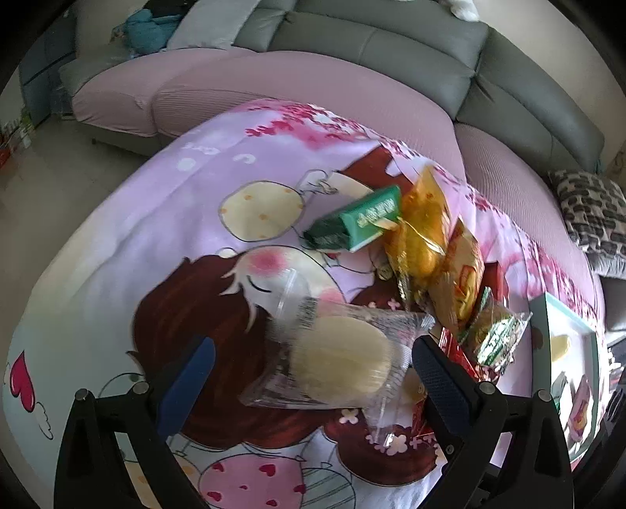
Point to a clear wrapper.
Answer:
(340, 362)

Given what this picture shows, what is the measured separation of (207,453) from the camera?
9.8cm

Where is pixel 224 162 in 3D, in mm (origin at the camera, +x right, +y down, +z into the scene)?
(-83, -102, 203)

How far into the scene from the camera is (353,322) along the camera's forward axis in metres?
0.12

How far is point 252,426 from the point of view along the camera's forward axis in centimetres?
11.5

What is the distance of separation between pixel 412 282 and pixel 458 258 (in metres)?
0.05

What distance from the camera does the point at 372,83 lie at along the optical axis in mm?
486

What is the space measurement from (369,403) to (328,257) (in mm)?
106

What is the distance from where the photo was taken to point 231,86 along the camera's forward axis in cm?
37.7

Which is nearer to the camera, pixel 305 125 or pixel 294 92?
pixel 305 125

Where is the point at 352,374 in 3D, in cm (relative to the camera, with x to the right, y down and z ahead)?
(2.0, 5.1, 10.7)

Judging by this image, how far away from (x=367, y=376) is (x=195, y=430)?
0.10 meters

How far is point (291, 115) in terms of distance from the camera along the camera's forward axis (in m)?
0.28

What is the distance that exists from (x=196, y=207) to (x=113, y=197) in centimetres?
9.6

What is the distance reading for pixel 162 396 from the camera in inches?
2.37

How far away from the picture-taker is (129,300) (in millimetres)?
127

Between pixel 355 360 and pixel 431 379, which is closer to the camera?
pixel 431 379

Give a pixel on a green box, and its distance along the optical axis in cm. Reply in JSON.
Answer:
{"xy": [362, 223], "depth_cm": 14.7}

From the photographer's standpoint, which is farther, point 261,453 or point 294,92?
point 294,92
